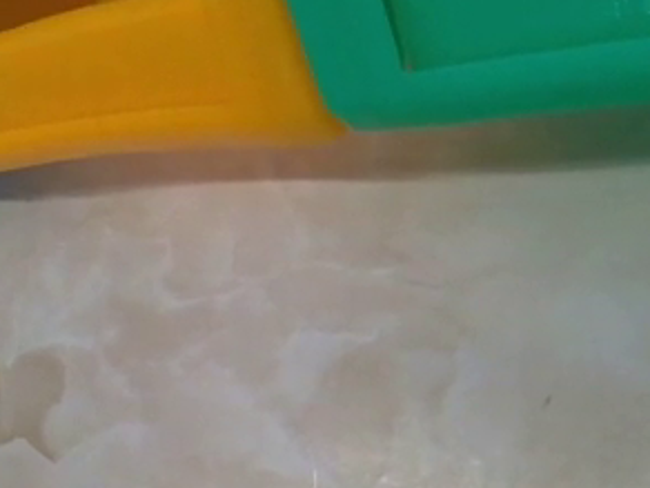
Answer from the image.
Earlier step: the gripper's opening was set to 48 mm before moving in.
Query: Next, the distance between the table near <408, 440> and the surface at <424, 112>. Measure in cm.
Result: 5.7 cm
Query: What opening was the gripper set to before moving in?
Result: The gripper's opening was set to 48 mm.
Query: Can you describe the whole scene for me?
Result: The photo is a slightly blurry close view of a pale surface with a cloudy, marble-like pattern. Two smooth plastic-looking parts, one yellow-orange and one green, meet along the top edge. A soft shadow lies just below them.
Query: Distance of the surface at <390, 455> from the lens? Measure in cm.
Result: 15.3 cm
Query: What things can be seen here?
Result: A yellow-orange plastic piece, a green plastic piece and a pale, marble-patterned surface are in view.
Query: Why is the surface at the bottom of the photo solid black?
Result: It isn't black; it is a pale beige and whitish surface with a marbled pattern.
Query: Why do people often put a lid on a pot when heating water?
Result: A lid keeps heat and steam in, so the water boils sooner.
